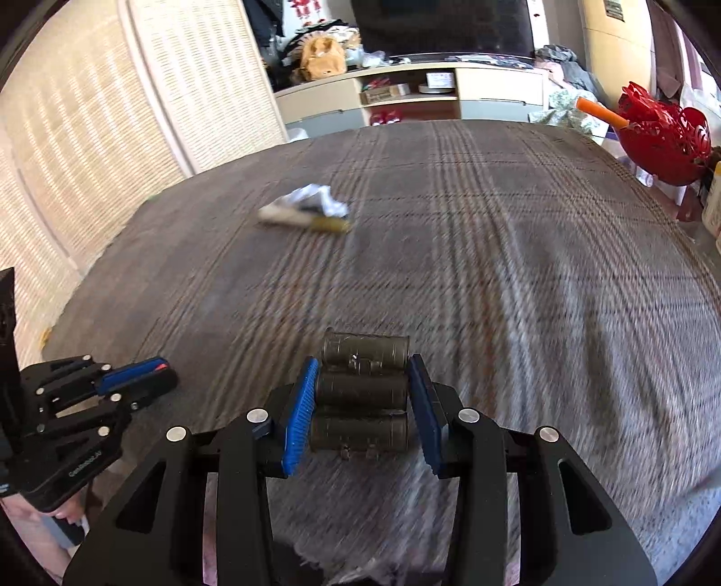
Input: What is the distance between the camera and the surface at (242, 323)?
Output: 0.174 metres
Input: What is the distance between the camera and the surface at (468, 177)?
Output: 0.239 metres
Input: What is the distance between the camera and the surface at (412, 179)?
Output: 0.254 metres
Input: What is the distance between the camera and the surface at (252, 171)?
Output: 0.397 metres
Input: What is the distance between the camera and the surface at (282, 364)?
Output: 0.147 metres
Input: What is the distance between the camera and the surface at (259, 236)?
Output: 0.242 metres
